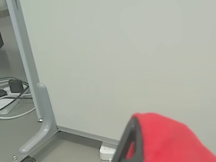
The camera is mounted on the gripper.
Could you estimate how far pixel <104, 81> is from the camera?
around 0.765 m
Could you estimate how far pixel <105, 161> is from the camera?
around 0.866 m
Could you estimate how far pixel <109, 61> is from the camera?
around 0.727 m
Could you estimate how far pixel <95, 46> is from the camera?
around 0.730 m
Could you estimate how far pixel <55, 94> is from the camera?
around 0.894 m
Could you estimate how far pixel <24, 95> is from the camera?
around 1.354 m
